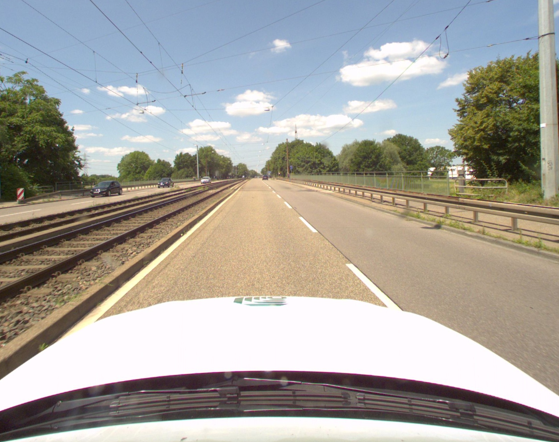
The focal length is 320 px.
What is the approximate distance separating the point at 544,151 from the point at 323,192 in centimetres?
1475

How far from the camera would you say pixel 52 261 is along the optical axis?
5680 millimetres

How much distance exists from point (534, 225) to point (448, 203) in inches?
79.5

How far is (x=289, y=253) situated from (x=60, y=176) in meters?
43.7

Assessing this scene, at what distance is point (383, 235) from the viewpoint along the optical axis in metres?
8.36

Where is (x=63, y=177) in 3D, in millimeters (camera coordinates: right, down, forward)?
(-26669, -5214, 37580)

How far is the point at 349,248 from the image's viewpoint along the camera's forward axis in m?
6.93

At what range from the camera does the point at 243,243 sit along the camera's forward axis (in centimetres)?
739

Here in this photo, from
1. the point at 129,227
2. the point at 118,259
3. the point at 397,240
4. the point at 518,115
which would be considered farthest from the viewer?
the point at 518,115

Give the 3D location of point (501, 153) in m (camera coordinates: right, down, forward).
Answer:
(11.87, -3.69, 18.10)

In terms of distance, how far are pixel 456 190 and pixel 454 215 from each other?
220 inches

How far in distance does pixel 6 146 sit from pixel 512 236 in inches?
1491

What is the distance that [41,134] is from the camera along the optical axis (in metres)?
26.3

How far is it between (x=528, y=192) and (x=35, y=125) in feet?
115

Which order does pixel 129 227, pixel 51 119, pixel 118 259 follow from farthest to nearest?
pixel 51 119 → pixel 129 227 → pixel 118 259

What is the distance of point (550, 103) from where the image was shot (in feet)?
37.3

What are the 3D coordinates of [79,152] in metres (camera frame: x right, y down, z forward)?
(-25.65, -8.52, 38.80)

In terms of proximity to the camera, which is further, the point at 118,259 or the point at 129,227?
the point at 129,227

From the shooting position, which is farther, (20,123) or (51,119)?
(51,119)

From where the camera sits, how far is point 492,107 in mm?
17184

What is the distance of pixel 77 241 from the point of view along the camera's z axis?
7461 mm

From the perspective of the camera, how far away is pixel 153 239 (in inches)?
275

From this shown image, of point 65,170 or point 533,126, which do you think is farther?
point 65,170
